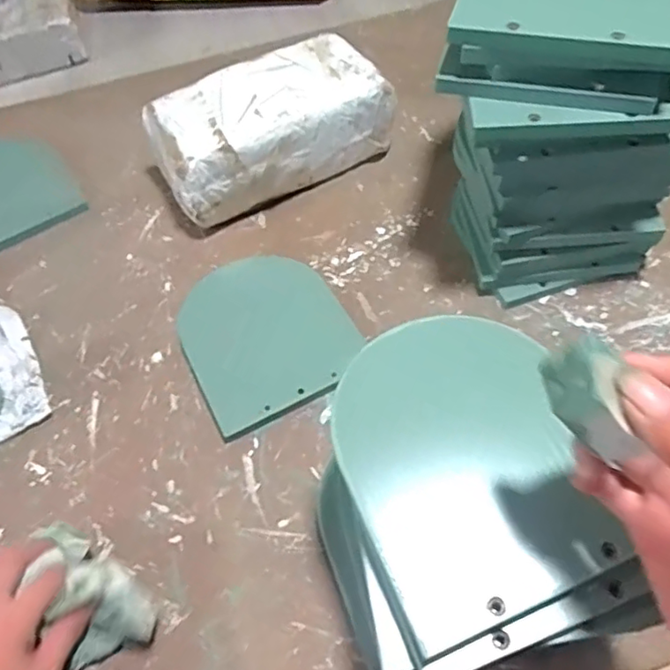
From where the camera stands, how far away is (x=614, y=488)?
0.273 metres

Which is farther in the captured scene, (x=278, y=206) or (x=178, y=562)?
(x=278, y=206)

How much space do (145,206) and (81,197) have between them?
0.075 meters

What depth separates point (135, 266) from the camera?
2.063 feet

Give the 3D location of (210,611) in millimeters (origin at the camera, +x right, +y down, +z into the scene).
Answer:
(-91, 201, 438)

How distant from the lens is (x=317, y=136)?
612 mm

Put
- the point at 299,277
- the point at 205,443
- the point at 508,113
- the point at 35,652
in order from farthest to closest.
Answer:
the point at 299,277 → the point at 205,443 → the point at 508,113 → the point at 35,652

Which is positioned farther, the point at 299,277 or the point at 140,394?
the point at 299,277

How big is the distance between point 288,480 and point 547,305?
291 millimetres

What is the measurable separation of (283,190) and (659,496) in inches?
19.13

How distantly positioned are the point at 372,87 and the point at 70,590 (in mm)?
523

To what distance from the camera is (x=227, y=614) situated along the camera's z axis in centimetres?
43.6

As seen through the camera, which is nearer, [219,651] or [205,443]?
[219,651]

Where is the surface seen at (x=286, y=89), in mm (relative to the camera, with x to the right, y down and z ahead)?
(-49, -247, 605)

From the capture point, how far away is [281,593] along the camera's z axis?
1.444ft

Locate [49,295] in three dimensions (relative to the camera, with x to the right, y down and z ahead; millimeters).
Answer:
(-294, -40, 621)

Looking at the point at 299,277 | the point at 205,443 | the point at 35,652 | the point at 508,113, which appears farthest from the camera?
the point at 299,277

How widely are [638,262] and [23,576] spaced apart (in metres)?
0.574

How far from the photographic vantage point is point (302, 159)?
0.622m

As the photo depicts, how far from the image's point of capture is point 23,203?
68.2 cm

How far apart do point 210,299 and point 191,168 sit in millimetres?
125

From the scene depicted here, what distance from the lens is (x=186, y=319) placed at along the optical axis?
579 mm

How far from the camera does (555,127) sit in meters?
0.418
